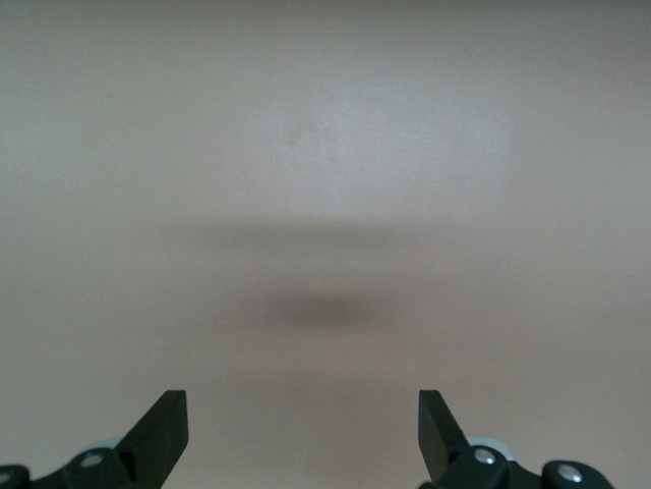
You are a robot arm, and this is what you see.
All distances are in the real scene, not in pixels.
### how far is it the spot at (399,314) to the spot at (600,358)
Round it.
24 cm

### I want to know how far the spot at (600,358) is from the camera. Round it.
Close to 46 cm.

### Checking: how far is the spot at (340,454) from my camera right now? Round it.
50 cm.

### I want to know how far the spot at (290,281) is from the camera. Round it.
I'd say 45 cm.

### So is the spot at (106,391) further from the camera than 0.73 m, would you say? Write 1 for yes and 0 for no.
0

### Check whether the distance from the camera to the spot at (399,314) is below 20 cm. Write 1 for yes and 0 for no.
0

